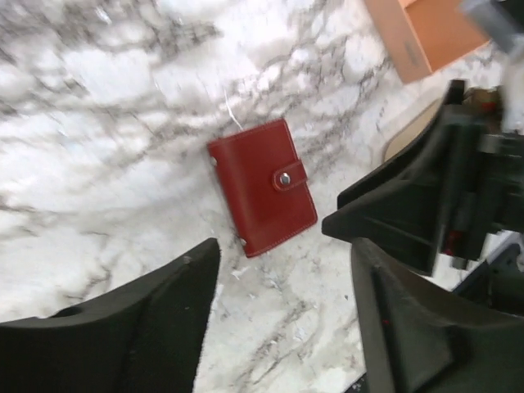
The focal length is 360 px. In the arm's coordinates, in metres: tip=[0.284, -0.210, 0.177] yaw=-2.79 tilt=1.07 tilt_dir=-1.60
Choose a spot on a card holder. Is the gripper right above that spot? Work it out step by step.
Card holder: at (259, 167)
Going straight down, the gripper lands at: (178, 237)
Offset right in the picture ≈ 0.061 m
Offset up in the picture ≈ 0.060 m
Picture right, in the arm's axes = (cos(yaw), sin(yaw)) = (cos(-2.79), sin(-2.79)) = (-0.939, -0.344)
Picture up, in the arm's axes = (-sin(yaw), cos(yaw)) = (0.344, -0.939)
Move = offset right × picture right + offset up × picture up = 0.061 × (-0.939, -0.344) + 0.060 × (0.344, -0.939) = (-0.037, -0.077) m
New position = tip + move = (0.284, -0.210) + (-0.037, -0.077) = (0.247, -0.287) m
Distance to move = √((-0.037)² + (-0.077)²) = 0.085 m
Lined up (within 0.02 m)? 0.085 ≥ 0.02, so no
